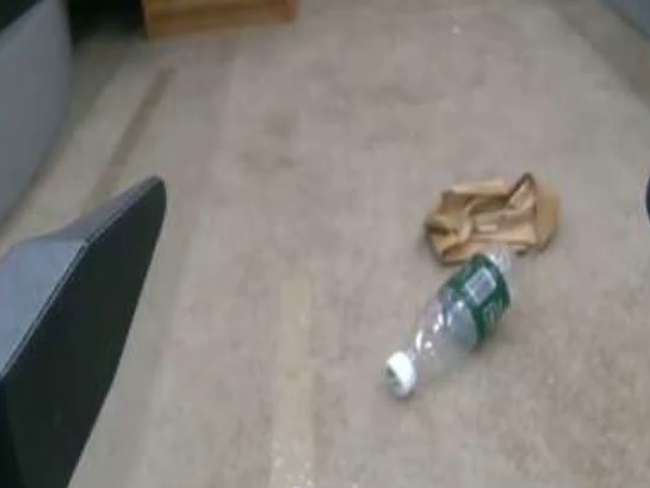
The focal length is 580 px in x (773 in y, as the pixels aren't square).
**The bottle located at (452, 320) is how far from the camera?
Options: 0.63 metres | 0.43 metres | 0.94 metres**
0.63 metres

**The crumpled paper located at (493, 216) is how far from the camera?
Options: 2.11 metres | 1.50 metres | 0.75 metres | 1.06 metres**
0.75 metres

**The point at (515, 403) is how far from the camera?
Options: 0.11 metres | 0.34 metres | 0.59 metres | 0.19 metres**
0.59 metres

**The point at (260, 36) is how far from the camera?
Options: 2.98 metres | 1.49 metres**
1.49 metres

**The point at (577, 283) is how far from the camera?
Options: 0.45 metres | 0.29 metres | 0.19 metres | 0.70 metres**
0.70 metres

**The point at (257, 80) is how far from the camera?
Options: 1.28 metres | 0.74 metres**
1.28 metres

